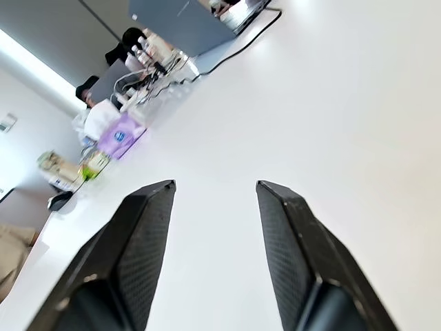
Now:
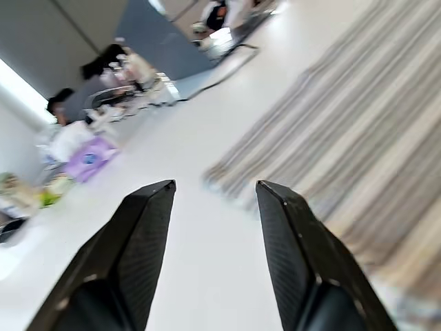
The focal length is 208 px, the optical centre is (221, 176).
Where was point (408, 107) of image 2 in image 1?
out of view
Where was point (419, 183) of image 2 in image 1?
out of view
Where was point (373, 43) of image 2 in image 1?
out of view
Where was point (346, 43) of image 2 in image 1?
out of view
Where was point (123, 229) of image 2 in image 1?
on the gripper
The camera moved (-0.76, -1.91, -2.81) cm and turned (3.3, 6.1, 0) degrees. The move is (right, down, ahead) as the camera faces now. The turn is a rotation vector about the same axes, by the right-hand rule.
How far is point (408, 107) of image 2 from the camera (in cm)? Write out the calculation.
In image 1: out of view, so can't triangulate
Depth by eye ≈ 17.3 cm
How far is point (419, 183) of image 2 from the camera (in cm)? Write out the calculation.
In image 1: out of view, so can't triangulate
Depth by eye ≈ 13.1 cm
